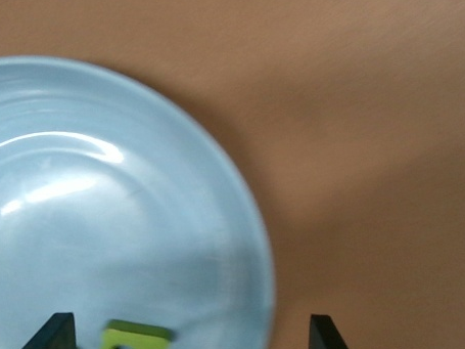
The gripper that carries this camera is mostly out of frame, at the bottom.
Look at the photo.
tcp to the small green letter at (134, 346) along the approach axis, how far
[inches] 1.0 in.
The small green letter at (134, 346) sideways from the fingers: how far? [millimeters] Left by 30 mm.
